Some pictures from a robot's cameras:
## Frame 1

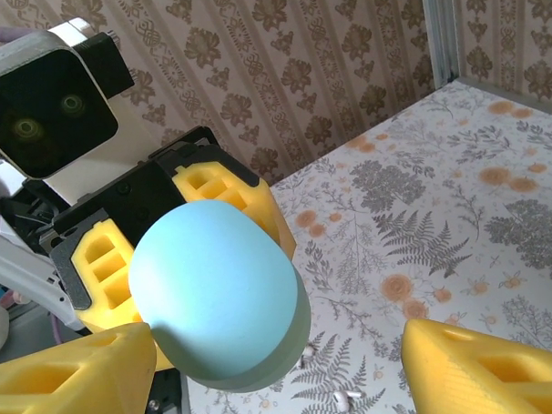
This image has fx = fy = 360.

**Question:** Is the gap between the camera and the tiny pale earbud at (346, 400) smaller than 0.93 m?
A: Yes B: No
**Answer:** A

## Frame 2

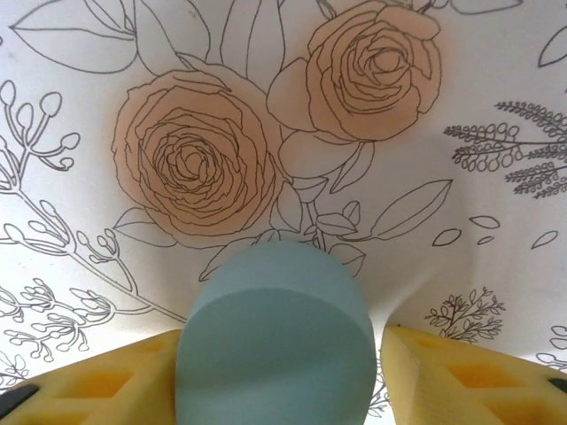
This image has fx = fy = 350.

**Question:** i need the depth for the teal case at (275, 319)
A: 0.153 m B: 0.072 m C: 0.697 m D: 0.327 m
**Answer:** B

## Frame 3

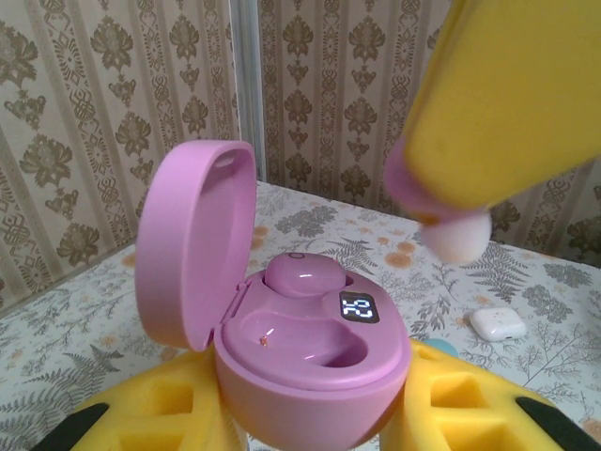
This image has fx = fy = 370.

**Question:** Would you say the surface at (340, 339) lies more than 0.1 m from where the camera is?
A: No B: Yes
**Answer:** A

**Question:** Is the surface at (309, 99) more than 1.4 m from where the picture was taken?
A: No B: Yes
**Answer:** A

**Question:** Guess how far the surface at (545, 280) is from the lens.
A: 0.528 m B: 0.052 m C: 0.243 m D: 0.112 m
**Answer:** A

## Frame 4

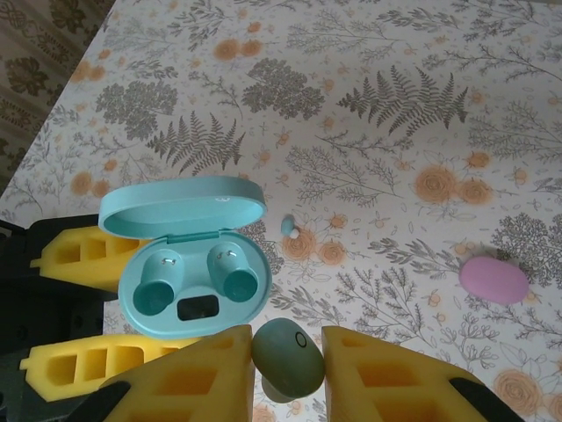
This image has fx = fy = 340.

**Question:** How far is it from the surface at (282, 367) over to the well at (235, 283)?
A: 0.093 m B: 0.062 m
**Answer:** B

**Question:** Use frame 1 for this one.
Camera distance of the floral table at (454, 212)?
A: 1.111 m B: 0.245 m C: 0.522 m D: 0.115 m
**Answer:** C

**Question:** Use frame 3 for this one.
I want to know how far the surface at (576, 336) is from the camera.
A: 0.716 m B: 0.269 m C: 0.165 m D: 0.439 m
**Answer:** D

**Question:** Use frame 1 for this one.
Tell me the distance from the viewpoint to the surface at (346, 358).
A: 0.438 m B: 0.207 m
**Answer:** A

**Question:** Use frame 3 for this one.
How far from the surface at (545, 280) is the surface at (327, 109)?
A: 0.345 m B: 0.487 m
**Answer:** B

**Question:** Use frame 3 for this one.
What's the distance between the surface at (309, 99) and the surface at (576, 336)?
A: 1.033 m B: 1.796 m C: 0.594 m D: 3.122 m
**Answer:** C

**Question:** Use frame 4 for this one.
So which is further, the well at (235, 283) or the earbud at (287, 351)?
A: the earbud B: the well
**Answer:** B

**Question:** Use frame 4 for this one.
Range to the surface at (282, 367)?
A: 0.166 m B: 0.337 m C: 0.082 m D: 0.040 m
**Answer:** C

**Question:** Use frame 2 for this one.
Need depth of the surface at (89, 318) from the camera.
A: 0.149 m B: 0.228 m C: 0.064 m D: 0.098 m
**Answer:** D

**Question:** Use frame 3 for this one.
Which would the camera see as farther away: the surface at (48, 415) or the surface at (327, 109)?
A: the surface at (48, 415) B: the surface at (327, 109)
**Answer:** B

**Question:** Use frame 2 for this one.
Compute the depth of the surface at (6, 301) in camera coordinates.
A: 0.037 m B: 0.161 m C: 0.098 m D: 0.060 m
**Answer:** C

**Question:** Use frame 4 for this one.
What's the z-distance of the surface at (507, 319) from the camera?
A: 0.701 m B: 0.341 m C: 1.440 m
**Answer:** B

